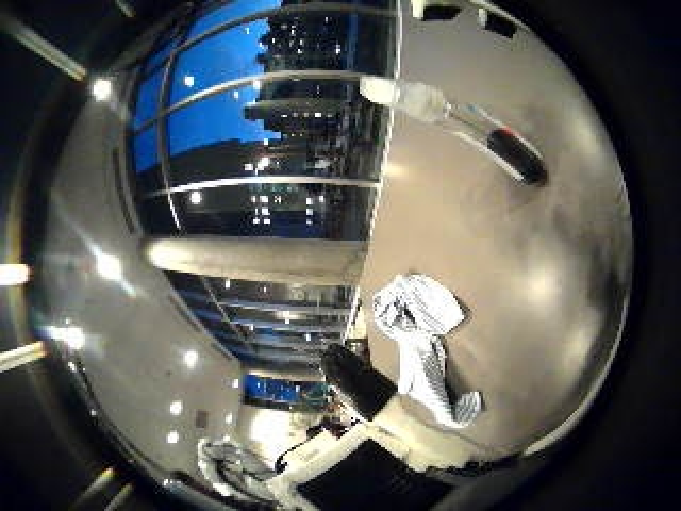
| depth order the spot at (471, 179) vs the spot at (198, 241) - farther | The spot at (198, 241). |
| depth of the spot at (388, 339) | 0.6 metres. |
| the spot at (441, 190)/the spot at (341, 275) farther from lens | The spot at (341, 275). |
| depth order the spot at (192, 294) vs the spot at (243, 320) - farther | The spot at (243, 320). |
